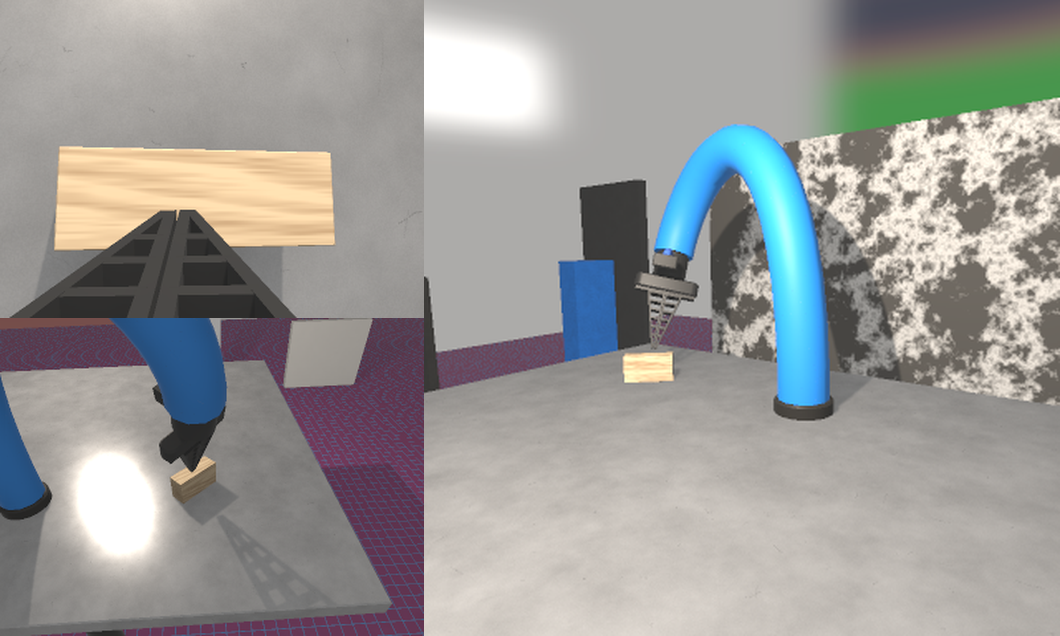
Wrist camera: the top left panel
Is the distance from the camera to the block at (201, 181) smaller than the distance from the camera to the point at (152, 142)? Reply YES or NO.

YES

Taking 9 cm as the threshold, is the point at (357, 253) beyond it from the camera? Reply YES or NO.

YES

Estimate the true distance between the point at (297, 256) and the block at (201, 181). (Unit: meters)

0.08 m

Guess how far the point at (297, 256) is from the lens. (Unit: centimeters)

22 cm

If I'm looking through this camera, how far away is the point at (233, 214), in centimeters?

16 cm

